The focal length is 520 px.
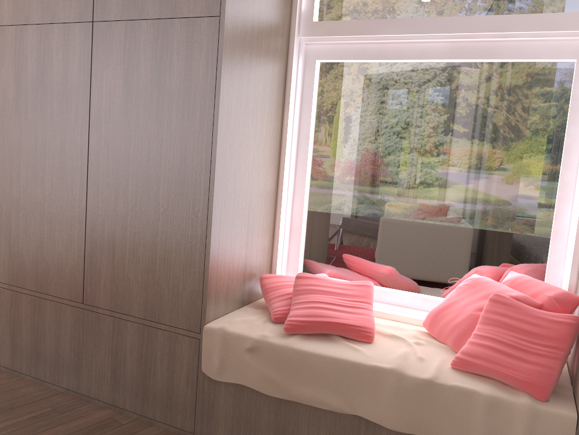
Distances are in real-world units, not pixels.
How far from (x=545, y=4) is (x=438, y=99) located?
569 mm

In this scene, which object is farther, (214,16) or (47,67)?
(47,67)

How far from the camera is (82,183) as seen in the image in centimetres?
244

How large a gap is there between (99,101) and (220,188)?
2.40 feet

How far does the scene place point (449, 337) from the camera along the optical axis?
211 centimetres

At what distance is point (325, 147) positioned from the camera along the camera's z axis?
2.68 meters

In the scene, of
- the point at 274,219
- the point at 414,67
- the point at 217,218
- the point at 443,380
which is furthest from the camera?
the point at 274,219

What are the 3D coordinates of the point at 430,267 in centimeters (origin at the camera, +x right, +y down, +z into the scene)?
(69, 24, 250)

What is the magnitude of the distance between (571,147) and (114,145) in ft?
6.55

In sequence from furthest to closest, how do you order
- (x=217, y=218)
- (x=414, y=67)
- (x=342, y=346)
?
(x=414, y=67), (x=217, y=218), (x=342, y=346)

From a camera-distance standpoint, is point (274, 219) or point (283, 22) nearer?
point (283, 22)

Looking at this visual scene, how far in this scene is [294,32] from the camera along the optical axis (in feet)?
8.46

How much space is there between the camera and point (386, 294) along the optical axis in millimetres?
2580

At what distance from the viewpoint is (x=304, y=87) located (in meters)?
2.68

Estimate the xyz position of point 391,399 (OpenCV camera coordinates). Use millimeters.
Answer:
(367, 655, 1860)

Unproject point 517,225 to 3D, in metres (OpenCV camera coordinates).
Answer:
(1.03, 0.04, 2.32)

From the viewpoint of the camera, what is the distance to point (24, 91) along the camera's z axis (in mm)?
2558

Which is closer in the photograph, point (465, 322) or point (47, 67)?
point (465, 322)

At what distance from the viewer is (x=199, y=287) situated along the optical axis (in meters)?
2.20

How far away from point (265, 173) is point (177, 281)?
68 centimetres

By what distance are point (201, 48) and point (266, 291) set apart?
44.6 inches

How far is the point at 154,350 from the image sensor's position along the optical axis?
2.33 m

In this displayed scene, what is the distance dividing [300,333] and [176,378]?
62 cm
